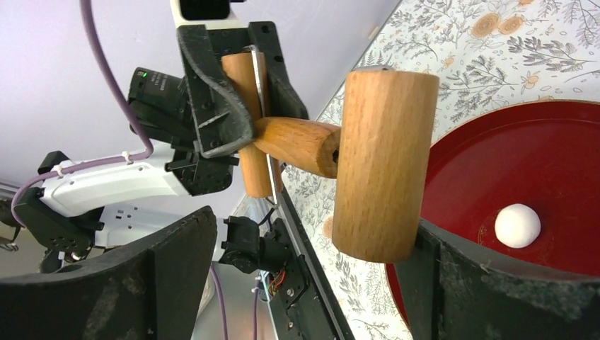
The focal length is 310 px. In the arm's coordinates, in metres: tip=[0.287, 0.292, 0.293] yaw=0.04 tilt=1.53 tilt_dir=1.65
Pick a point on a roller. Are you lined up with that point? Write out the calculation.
Roller: at (390, 100)
Going straight down, the gripper lands at: (527, 303)
Offset right in the picture: about 0.072 m, ignoring height (the point only appears left of the landing spot because of the viewpoint)
Offset up in the picture: about -0.004 m
Picture right, in the arm's axes = (cos(yaw), sin(yaw)) = (cos(0.04), sin(0.04)) = (0.999, 0.040)
Picture up, in the arm's axes = (-sin(yaw), cos(yaw)) = (-0.040, 0.999)
Move = offset right * picture right + offset up * picture up = 0.072 * (0.999, 0.040) + (-0.004) * (-0.040, 0.999) = (0.072, -0.001) m
Goal = tip + move = (0.287, 0.292) + (0.072, -0.001) = (0.359, 0.291) m
Distance to move = sqrt(0.072^2 + (-0.001)^2) = 0.072 m
Lined up (within 0.02 m)? 0.072 >= 0.02, so no
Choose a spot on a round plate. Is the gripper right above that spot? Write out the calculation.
Round plate: at (517, 157)
Going straight down, the gripper lands at: (527, 303)
Offset right in the picture: about 0.052 m, ignoring height (the point only appears left of the landing spot because of the viewpoint)
Offset up in the picture: about 0.148 m
Picture right, in the arm's axes = (cos(yaw), sin(yaw)) = (cos(0.04), sin(0.04)) = (0.999, 0.040)
Picture up, in the arm's axes = (-sin(yaw), cos(yaw)) = (-0.040, 0.999)
Move = offset right * picture right + offset up * picture up = 0.052 * (0.999, 0.040) + 0.148 * (-0.040, 0.999) = (0.046, 0.150) m
Goal = tip + move = (0.287, 0.292) + (0.046, 0.150) = (0.333, 0.442) m
Distance to move = sqrt(0.046^2 + 0.150^2) = 0.157 m
Lined up (within 0.02 m)? 0.157 >= 0.02, so no
